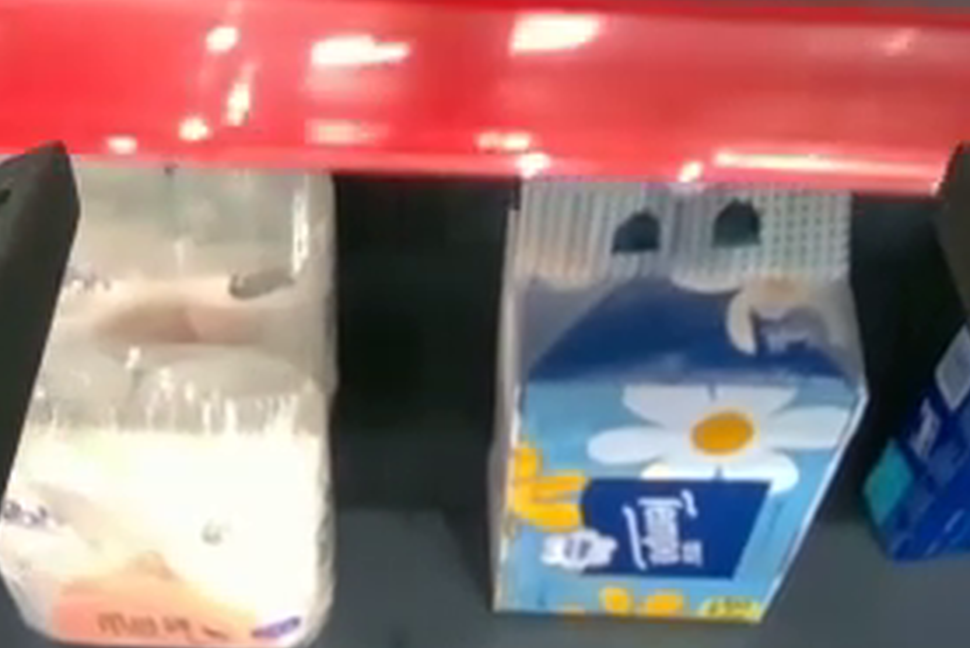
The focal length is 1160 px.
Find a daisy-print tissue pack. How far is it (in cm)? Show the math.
Location: (684, 394)
Edges: (501, 393), (858, 410)
Apparent size = sqrt((858 - 501)**2 + (410 - 393)**2) = 357 px
Real size ~ 13.9 cm
Distance = focal length * real size / apparent size = 1160 * 13.9 / 357 = 45.2 cm
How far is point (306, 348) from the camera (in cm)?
56.8
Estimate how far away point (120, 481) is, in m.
0.468
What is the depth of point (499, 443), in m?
0.524
